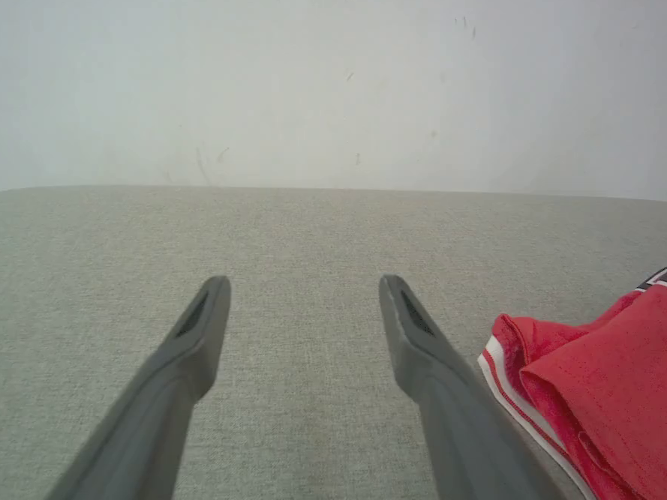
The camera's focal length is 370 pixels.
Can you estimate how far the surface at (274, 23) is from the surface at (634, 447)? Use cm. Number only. 56.6
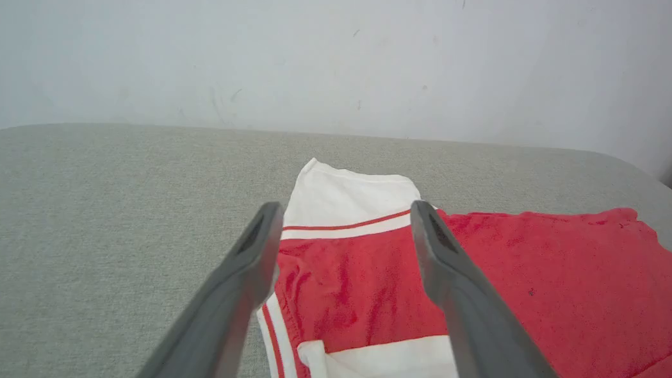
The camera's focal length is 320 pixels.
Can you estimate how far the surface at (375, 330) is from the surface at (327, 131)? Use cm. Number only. 47.1
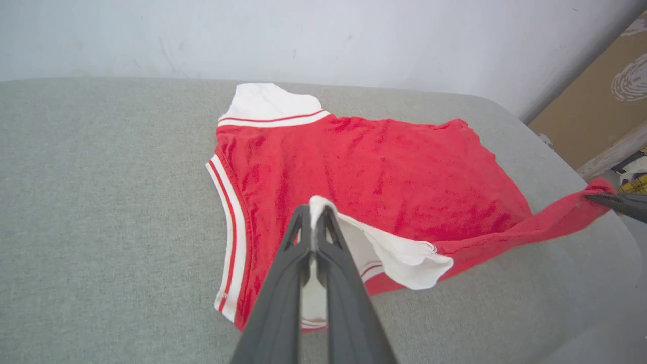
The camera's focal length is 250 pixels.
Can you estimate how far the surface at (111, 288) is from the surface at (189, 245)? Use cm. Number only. 6.5
